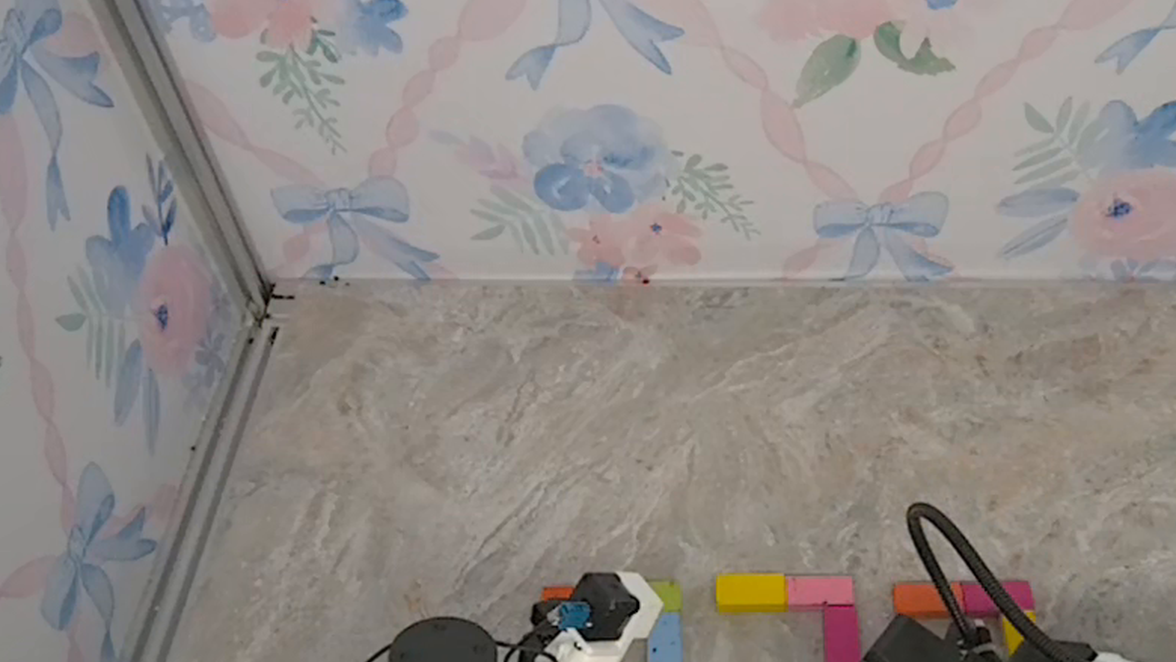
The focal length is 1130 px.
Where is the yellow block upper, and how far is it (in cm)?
(733, 593), 99.4 cm
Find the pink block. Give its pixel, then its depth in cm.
(805, 591), 99.4 cm
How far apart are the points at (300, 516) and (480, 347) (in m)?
0.253
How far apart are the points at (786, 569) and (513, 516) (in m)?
0.259
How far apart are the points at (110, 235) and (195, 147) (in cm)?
14.1
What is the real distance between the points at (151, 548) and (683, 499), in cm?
51.1
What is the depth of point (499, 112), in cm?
110.7
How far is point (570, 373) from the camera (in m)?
1.163
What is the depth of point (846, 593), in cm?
98.9
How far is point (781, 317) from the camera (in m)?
1.220
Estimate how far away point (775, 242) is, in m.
1.236
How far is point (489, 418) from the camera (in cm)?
112.9
